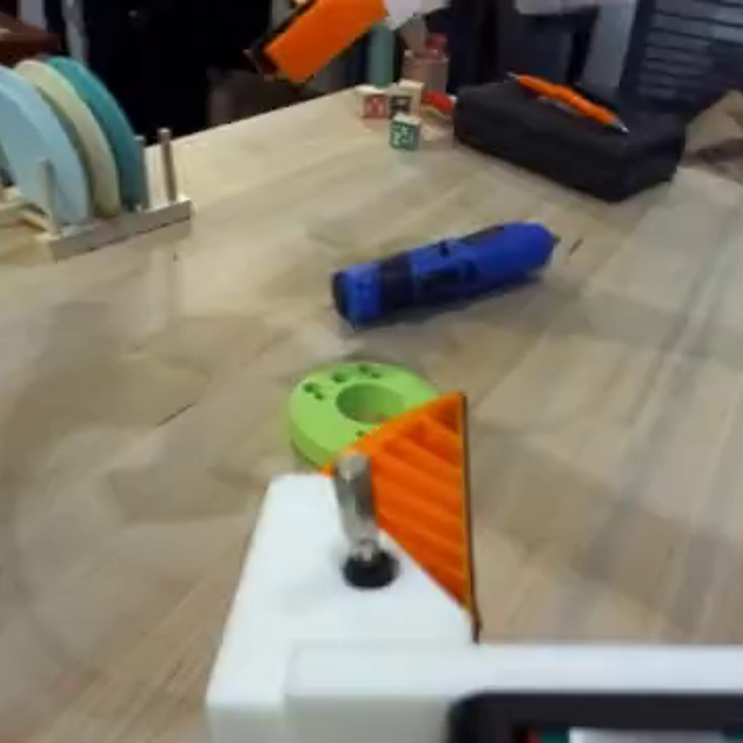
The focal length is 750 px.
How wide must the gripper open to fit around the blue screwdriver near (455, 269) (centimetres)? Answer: My estimate is 4.6 centimetres.
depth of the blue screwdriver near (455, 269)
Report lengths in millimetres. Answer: It's about 550 millimetres away.
